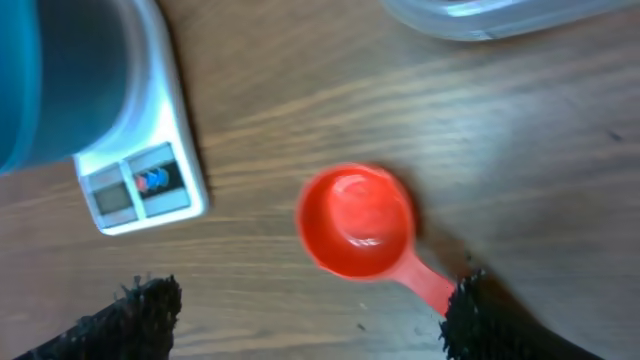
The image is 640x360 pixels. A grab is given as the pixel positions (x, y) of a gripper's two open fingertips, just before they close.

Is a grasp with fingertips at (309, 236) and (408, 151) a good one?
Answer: Yes

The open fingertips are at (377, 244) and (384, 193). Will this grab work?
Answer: No

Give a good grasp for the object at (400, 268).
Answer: [[367, 286], [400, 148]]

